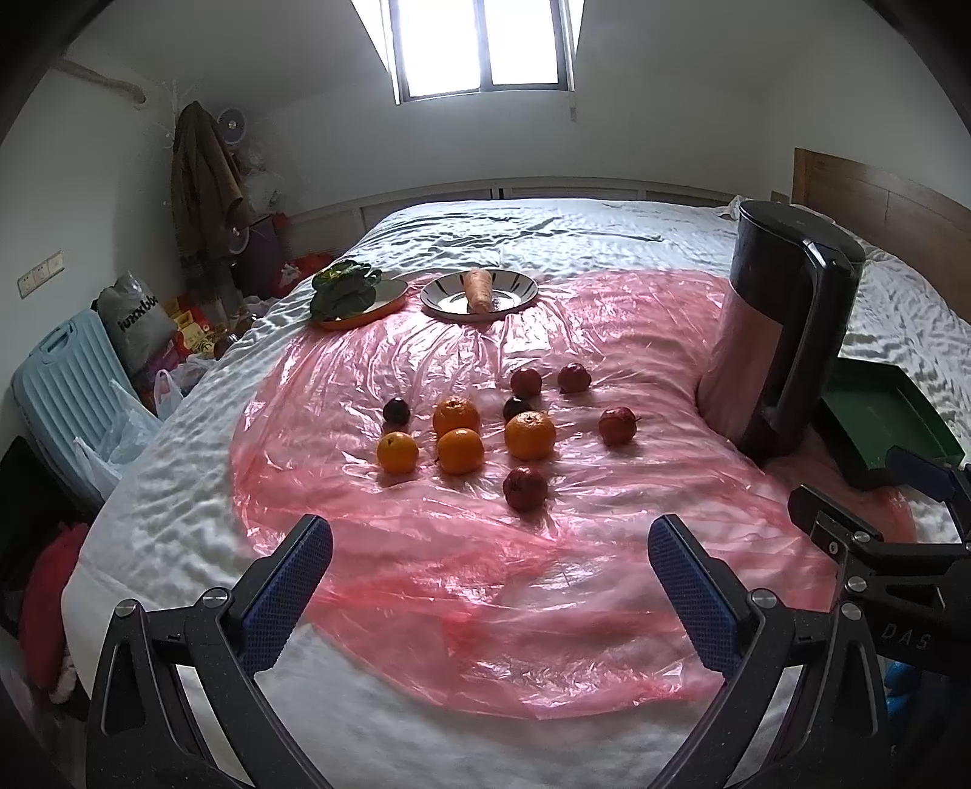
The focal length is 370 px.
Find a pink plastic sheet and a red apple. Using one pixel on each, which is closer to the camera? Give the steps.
Pink plastic sheet: pixel (477, 606), depth ≈ 20.1 cm
Red apple: pixel (524, 488), depth ≈ 27.2 cm
Comparison: 20.1 < 27.2
Answer: pink plastic sheet
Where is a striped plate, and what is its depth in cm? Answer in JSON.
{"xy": [514, 291], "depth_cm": 64.3}
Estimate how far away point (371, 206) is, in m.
1.88
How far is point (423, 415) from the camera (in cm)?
38.0
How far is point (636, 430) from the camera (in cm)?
32.7
